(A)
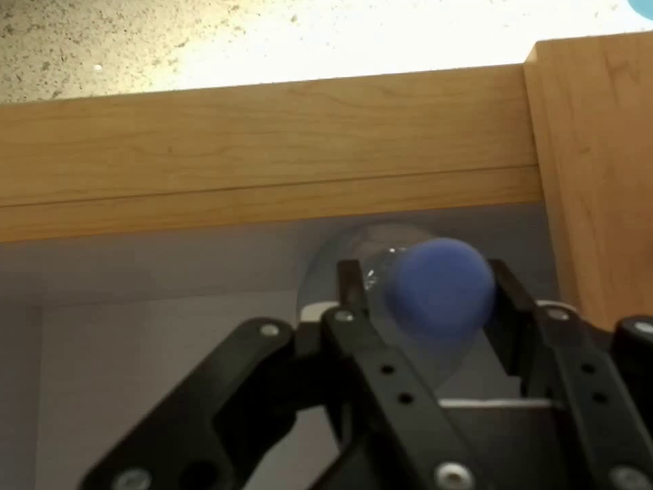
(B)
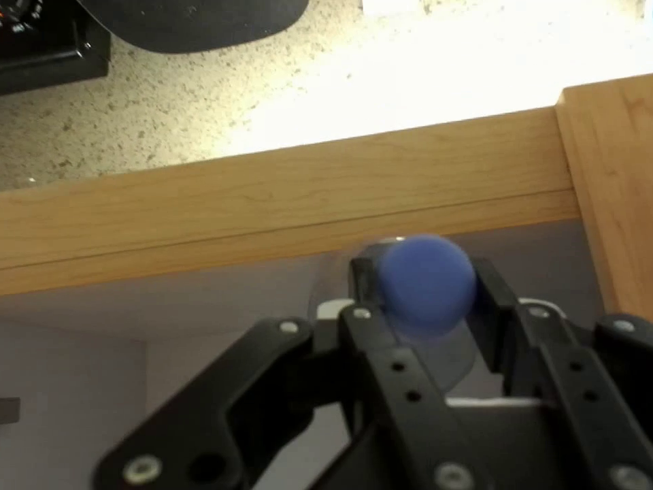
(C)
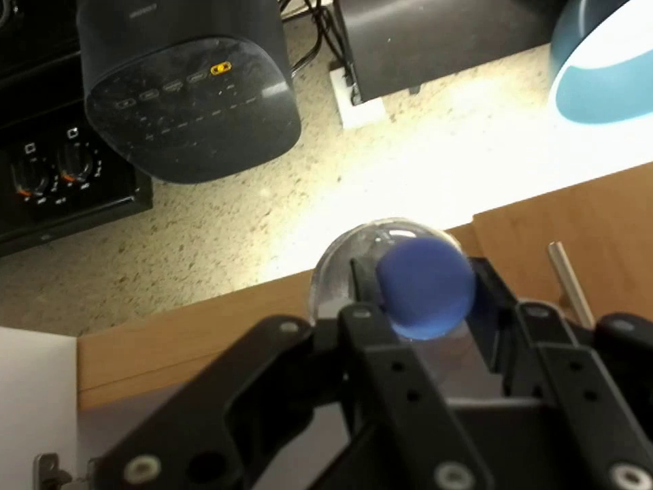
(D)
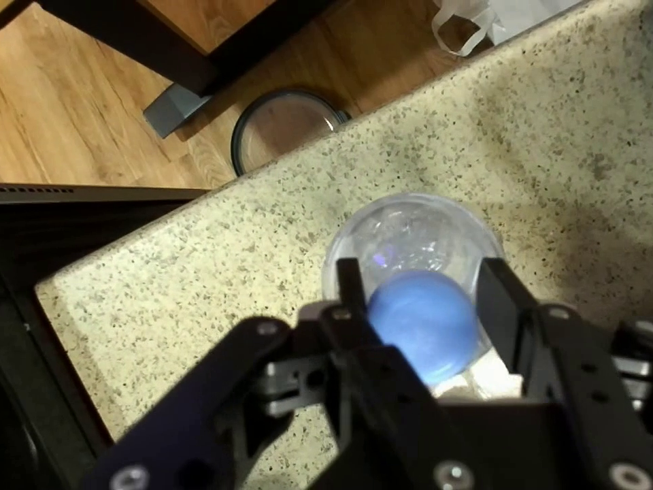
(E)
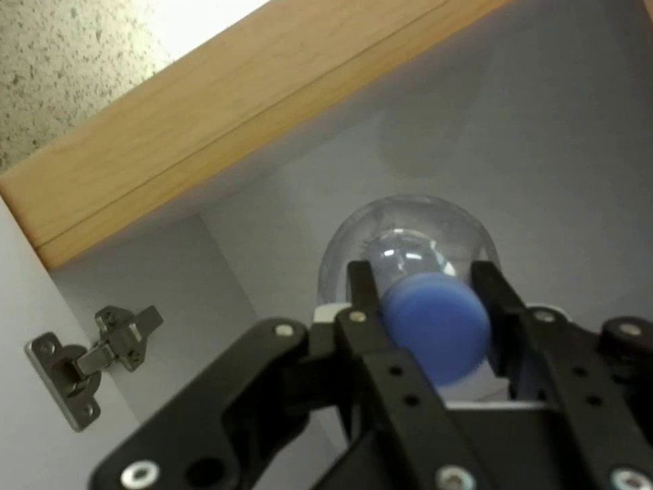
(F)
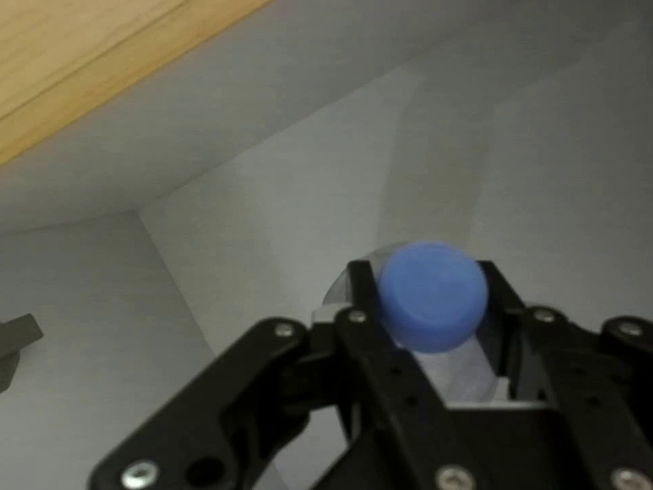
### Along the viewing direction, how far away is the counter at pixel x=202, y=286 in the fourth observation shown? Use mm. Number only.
401

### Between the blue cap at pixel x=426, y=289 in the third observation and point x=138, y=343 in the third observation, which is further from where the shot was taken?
point x=138, y=343 in the third observation

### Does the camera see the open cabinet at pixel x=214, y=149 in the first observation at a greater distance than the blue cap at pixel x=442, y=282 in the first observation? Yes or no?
yes

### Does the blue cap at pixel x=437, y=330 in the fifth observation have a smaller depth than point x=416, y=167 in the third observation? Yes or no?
yes

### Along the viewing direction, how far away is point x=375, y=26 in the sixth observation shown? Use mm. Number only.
294

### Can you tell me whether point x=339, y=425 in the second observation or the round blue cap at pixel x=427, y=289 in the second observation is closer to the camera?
round blue cap at pixel x=427, y=289 in the second observation

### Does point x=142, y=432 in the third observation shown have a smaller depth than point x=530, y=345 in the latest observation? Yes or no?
yes

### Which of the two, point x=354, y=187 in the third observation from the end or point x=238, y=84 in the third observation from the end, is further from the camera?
point x=238, y=84 in the third observation from the end

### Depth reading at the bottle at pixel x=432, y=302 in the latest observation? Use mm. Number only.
146

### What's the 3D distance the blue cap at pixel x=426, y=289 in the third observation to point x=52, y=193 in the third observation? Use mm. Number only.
744

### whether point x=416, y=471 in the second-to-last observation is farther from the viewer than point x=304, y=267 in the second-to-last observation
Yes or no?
no

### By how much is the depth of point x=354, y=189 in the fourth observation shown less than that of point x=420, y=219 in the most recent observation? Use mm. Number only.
83

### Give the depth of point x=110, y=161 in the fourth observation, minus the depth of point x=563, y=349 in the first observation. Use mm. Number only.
1171

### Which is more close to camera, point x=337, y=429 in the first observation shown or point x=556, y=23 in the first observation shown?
point x=337, y=429 in the first observation shown

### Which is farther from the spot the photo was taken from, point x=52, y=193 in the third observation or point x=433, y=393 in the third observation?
point x=52, y=193 in the third observation

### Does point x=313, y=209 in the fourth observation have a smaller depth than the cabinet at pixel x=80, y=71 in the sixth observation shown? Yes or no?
no

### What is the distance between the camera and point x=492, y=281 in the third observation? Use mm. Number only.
147

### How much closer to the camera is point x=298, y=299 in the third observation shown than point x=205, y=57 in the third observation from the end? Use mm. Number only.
556

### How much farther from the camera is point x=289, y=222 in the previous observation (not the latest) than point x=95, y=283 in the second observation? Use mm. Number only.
288

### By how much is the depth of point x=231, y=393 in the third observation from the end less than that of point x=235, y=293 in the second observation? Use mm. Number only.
261

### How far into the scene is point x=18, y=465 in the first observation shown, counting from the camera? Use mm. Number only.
439

